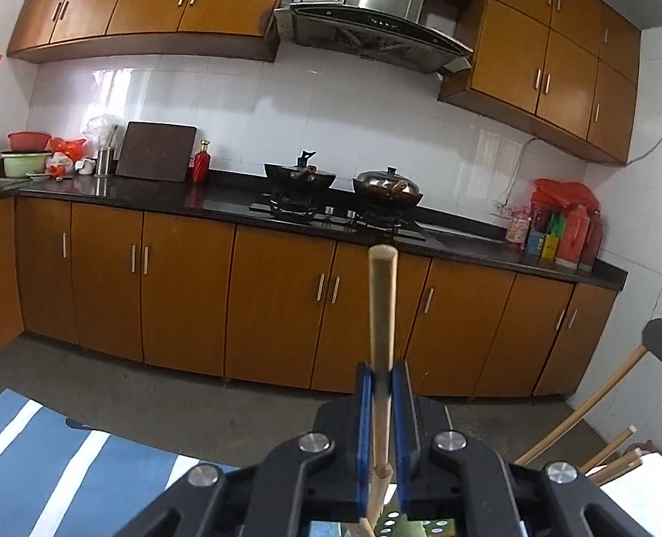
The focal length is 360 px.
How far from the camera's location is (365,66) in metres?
1.667

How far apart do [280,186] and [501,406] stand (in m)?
1.554

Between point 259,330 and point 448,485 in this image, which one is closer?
point 448,485

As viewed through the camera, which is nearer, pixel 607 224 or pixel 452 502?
pixel 452 502

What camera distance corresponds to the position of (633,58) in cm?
130.6

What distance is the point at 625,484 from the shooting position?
1.256 feet

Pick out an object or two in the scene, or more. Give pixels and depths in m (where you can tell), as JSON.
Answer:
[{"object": "desk", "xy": [61, 488]}, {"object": "single wooden chopstick", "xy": [383, 325], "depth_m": 0.103}]

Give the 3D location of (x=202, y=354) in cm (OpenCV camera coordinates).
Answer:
(-55.6, 35.4, 143.1)

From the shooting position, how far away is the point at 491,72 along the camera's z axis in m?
1.353

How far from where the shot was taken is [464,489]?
0.195 feet

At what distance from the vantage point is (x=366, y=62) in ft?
5.447

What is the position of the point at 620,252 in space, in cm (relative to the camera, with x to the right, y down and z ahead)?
(160.2, -11.4, 153.3)

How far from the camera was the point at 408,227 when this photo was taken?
1661 millimetres

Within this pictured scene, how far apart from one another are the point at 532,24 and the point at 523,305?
4.699 ft

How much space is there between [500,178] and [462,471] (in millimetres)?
2118

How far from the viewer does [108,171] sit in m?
1.627

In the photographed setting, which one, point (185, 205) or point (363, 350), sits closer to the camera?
point (185, 205)

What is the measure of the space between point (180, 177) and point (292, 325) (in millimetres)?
964
